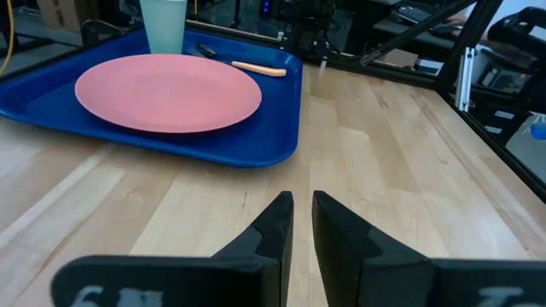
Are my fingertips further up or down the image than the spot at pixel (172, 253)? Up.
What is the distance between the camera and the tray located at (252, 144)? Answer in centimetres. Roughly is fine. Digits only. 37
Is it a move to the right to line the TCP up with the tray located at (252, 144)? No.
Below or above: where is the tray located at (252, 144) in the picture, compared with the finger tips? Above.
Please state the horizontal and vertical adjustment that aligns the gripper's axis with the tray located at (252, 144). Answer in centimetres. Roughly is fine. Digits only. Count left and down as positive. +4, +6
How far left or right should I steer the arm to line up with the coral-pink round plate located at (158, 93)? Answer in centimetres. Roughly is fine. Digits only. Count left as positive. +19
